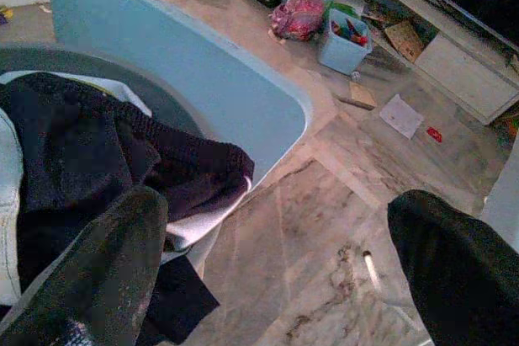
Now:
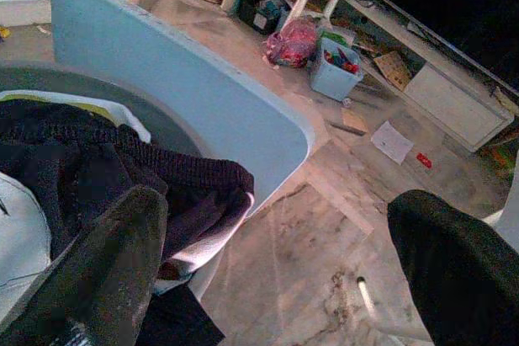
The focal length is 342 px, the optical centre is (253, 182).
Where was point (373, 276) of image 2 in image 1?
[379, 250]
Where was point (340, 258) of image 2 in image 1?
[346, 233]
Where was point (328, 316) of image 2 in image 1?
[334, 288]
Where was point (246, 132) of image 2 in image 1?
[245, 108]
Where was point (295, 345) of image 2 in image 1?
[301, 316]
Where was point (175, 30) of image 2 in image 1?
[172, 6]
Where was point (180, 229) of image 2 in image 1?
[177, 202]
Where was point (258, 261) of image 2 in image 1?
[265, 236]
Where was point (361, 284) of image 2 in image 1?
[367, 258]
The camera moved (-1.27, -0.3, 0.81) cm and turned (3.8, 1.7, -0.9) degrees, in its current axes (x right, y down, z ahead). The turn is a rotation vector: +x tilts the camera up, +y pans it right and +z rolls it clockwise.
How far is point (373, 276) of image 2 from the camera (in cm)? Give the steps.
Same point in image 1: (379, 250)
Lens distortion: small
Corrected for the turn = (379, 250) rotated by (-3.8, -1.7, 0.9) degrees = (368, 275)
Parallax in x = 368 - 373 = -5 px, too small to triangulate
Depth by eye ~ 116.7 cm
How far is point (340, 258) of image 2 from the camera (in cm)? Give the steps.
Same point in image 1: (346, 233)
Lens distortion: small
Corrected for the turn = (346, 233) rotated by (-3.8, -1.7, 0.9) degrees = (335, 257)
Parallax in x = 335 - 340 = -5 px, too small to triangulate
Depth by eye ~ 115.9 cm
